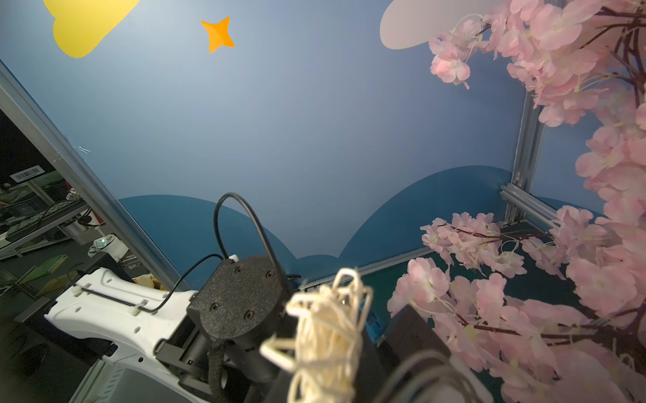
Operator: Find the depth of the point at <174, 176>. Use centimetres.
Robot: 53 cm
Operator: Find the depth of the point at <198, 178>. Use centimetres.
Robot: 54 cm
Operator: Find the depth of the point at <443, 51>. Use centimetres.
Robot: 28 cm
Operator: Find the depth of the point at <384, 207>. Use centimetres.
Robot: 65 cm
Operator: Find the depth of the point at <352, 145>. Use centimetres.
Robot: 56 cm
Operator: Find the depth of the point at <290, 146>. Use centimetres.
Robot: 54 cm
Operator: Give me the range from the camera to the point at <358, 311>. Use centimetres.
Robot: 9 cm
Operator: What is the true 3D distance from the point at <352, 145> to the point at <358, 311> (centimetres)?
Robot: 49 cm
